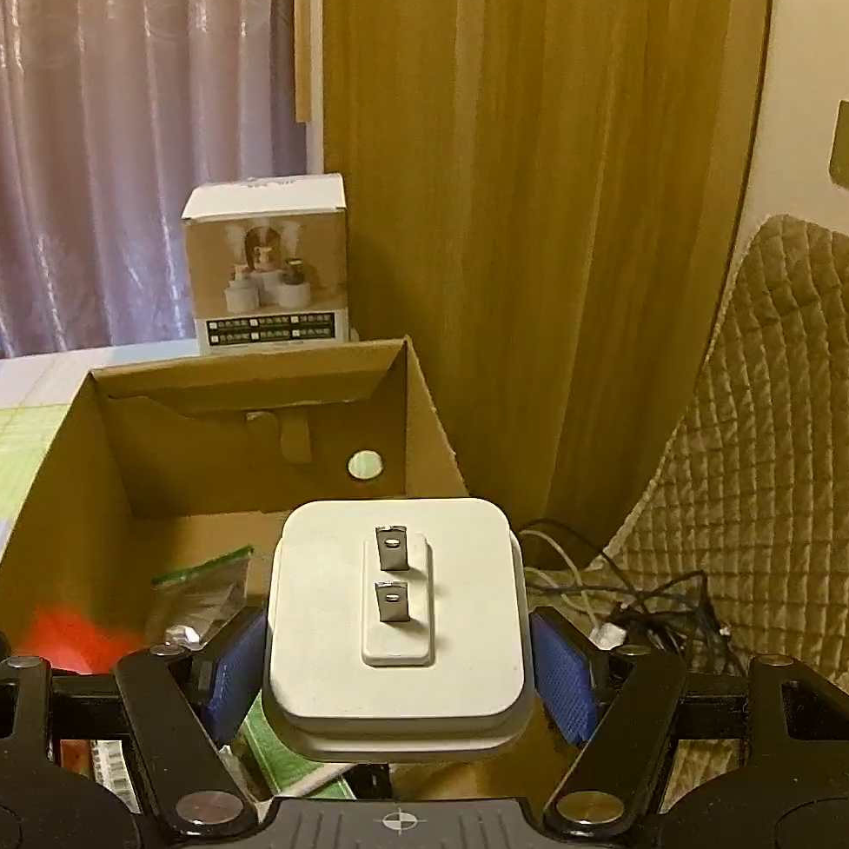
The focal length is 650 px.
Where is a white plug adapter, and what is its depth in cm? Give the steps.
Pixel: (398, 650)
Opposite edges: (269, 632), (527, 628)
Size in the image = sqrt((527 - 269)^2 + (632 - 628)^2) = 258 px
Actual size: about 5.1 cm
Distance from the camera = focal length * actual size / size in the image = 650 * 5.1 / 258 = 12.8 cm
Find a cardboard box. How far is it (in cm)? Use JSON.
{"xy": [268, 242], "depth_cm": 48.6}
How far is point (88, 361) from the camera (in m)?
0.655
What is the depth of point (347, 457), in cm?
45.1
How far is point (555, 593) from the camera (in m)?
0.820
